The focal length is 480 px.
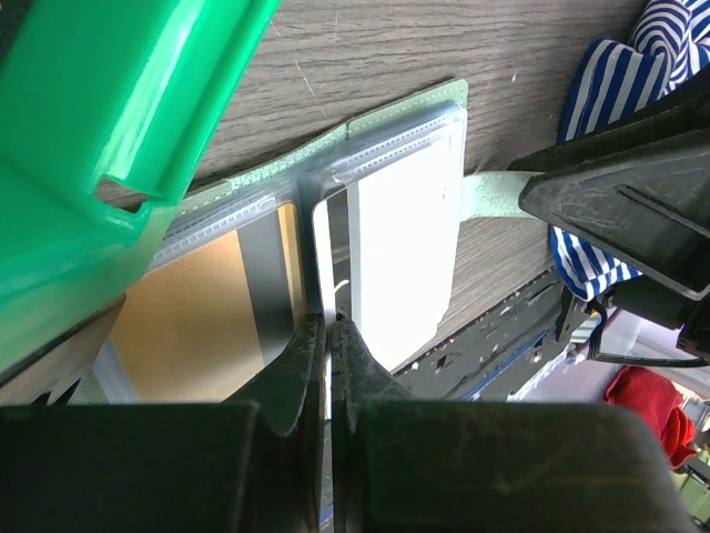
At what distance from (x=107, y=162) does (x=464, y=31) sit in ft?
0.464

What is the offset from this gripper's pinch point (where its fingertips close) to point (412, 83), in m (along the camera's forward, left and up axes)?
(0.007, -0.027, 0.078)

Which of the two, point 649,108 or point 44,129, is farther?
point 649,108

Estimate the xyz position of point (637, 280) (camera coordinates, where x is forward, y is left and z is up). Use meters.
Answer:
(0.390, -0.225, -0.011)

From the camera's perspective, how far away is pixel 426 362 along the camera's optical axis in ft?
0.808

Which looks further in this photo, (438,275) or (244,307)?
(438,275)

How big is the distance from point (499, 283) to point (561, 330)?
136 mm

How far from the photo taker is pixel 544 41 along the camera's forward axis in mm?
205

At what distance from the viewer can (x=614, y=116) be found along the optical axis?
0.240m

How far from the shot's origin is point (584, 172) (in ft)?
0.602

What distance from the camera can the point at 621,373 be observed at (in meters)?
0.723

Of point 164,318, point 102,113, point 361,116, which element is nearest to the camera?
point 102,113

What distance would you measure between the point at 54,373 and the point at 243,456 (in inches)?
2.05

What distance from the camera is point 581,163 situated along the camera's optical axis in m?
0.187

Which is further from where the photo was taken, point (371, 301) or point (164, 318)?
point (371, 301)

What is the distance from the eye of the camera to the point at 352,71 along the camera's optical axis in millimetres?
135

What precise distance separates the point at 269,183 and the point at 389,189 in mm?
42

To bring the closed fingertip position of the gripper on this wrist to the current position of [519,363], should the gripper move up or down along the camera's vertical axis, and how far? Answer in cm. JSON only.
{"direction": "down", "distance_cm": 5.1}

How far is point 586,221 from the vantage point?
0.194 metres

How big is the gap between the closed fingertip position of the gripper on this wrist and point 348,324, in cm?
1.6

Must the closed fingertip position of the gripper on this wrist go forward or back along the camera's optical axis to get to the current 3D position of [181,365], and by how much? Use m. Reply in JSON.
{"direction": "back", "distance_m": 0.028}

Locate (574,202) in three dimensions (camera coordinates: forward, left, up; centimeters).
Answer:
(19.0, -8.5, 2.5)

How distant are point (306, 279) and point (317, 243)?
14 millimetres

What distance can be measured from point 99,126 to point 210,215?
5.4 cm

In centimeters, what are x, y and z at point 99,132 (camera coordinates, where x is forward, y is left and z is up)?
(6.0, 3.3, 1.7)

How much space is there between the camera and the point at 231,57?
0.074m

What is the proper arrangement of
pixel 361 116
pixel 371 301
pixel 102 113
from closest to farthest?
pixel 102 113, pixel 361 116, pixel 371 301
